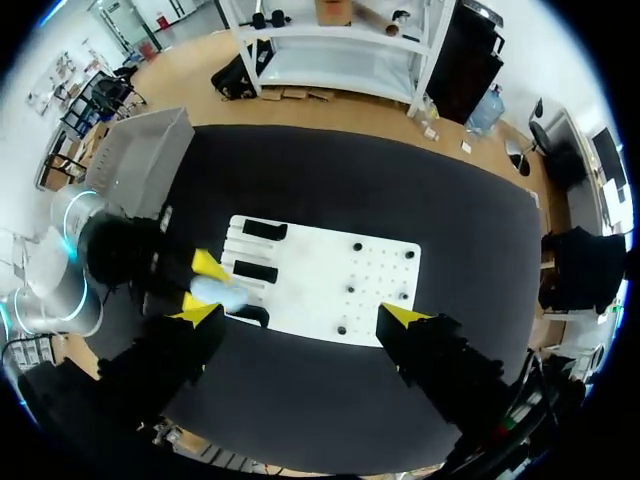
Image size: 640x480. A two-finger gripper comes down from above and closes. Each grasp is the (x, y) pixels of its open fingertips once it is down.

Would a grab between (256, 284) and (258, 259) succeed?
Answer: Yes

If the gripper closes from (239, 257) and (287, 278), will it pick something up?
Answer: Yes

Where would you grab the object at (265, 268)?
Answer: [[257, 286], [263, 258]]

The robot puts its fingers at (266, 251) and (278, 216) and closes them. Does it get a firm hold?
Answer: Yes

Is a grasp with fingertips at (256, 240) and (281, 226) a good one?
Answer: No

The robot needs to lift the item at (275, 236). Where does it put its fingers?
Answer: [[265, 247], [271, 219]]

